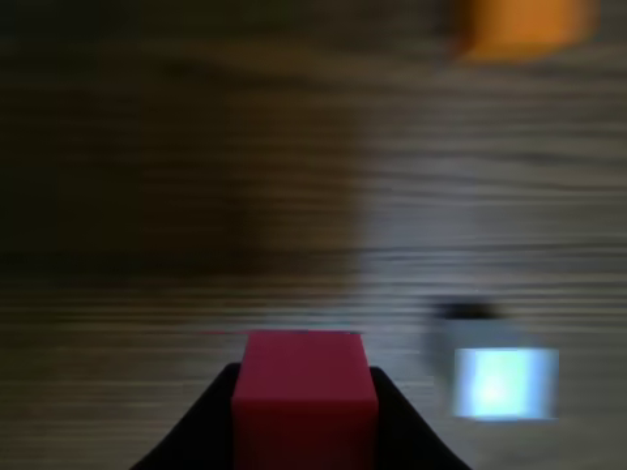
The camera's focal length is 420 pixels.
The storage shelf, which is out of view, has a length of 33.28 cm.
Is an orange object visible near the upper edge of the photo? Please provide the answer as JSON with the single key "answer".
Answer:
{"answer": "yes"}
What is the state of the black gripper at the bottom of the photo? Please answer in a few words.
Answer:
Closed around a red block
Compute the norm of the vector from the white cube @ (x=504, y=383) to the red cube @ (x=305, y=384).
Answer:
98mm.
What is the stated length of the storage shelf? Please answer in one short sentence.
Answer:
The stated length of the storage shelf is 33.28 cm.
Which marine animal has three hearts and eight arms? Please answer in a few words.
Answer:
The octopus
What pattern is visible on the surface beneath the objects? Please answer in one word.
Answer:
Woodgrain
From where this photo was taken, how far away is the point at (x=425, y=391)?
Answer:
171mm.
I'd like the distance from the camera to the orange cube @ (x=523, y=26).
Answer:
126mm.
